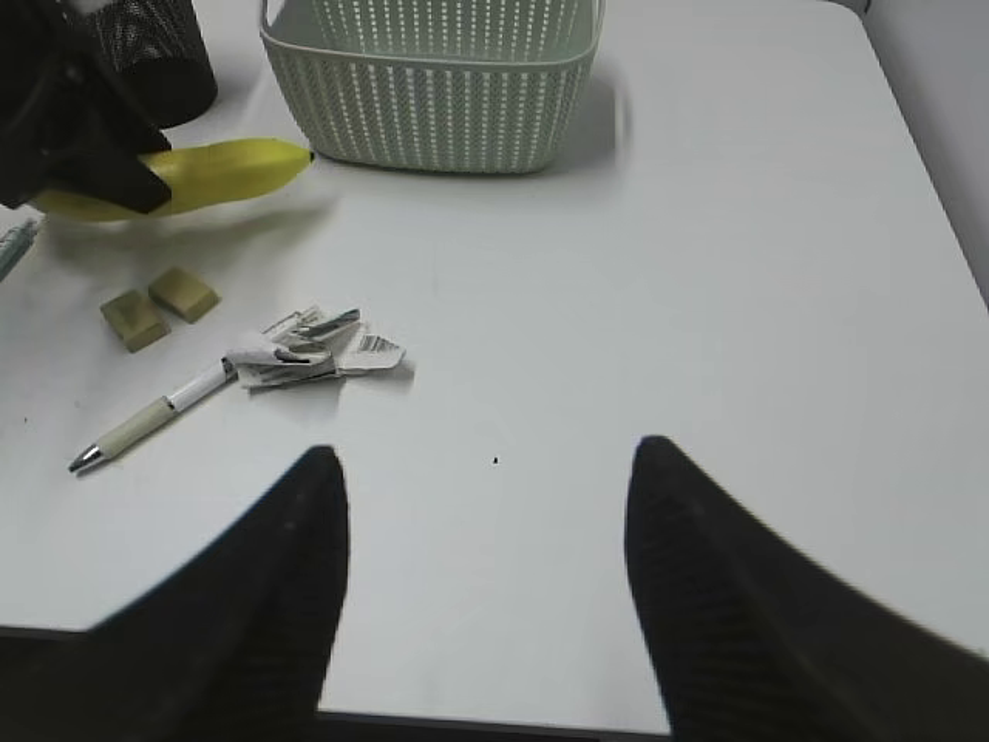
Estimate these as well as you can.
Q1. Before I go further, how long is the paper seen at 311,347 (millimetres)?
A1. 78

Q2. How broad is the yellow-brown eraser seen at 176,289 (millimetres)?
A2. 24

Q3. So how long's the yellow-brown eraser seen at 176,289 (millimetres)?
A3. 35

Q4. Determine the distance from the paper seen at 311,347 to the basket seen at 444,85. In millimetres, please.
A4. 170

